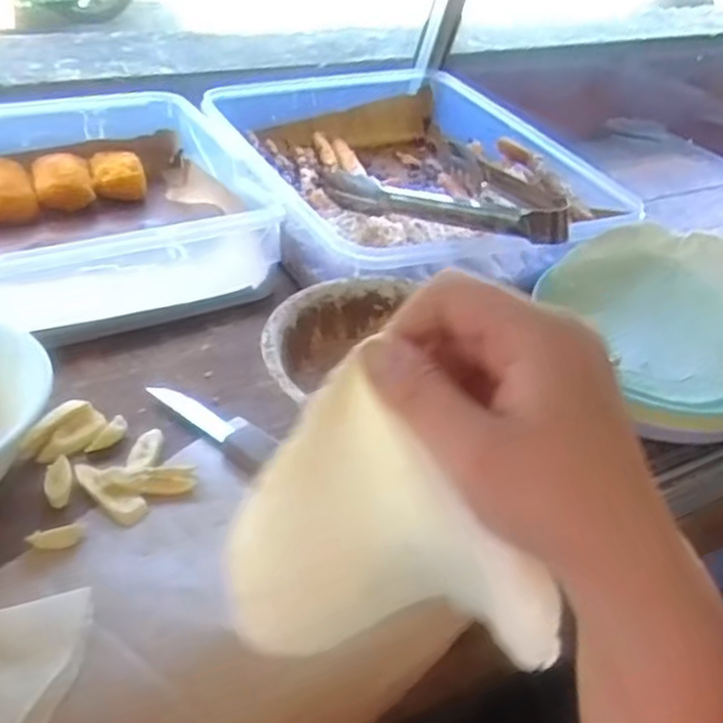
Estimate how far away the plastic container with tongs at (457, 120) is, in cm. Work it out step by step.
Edges: (201, 106), (642, 216)
Real size ≈ 41.1 cm
Size in the image = √((642 − 201)² + (216 − 106)²) = 455 px
Focal length ≈ 760 px
Depth = focal length × real size ÷ size in the image = 760 × 41.1 ÷ 455 = 68.7 cm
